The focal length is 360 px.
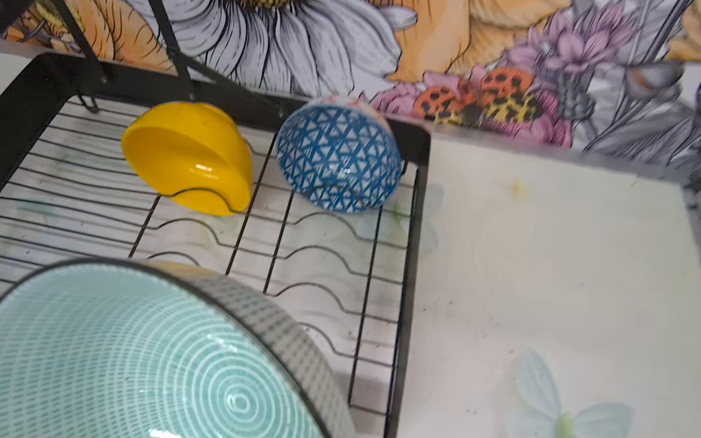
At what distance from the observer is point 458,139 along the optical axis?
1.496ft

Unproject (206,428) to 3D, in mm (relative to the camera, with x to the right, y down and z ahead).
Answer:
(-53, 72, 127)

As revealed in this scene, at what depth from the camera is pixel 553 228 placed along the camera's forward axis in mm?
396

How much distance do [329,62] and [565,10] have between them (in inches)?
9.77

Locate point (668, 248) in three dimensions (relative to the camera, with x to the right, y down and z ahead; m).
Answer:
(0.348, 0.032, 0.392)

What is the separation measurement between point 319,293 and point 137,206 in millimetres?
210

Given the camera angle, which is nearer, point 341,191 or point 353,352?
point 353,352

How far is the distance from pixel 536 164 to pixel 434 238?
16.7 cm

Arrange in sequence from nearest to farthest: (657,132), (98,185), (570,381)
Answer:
1. (570,381)
2. (98,185)
3. (657,132)

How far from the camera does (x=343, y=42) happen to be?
0.431m

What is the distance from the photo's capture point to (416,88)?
1.509ft

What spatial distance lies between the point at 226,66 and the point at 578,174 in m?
0.455

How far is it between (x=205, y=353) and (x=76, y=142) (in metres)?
0.411

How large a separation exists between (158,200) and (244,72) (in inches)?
8.05

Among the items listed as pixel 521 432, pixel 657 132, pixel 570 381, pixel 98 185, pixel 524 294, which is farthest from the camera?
pixel 657 132

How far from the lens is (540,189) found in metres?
0.422

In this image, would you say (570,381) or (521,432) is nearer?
(521,432)

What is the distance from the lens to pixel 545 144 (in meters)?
0.486

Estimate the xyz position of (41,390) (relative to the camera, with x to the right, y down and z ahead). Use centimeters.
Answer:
(-9.5, 5.0, 10.8)

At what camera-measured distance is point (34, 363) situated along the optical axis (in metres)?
0.105

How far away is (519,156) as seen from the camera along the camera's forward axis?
1.462 ft

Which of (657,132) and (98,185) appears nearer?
(98,185)

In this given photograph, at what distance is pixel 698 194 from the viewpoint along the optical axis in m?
0.458
